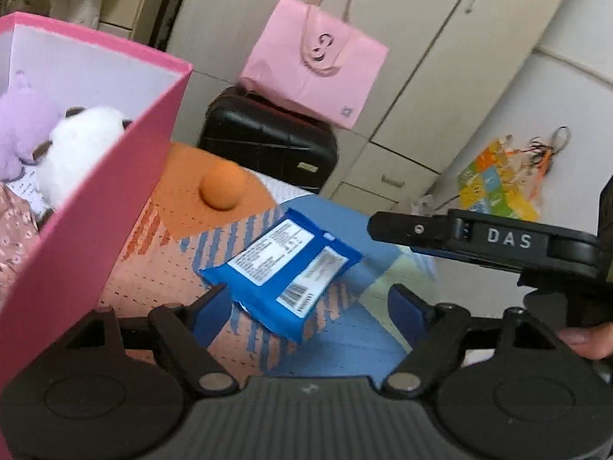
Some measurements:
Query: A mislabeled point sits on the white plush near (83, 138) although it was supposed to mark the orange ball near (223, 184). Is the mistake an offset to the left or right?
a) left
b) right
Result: a)
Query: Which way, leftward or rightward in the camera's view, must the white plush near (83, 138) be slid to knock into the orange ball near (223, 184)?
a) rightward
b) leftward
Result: a)
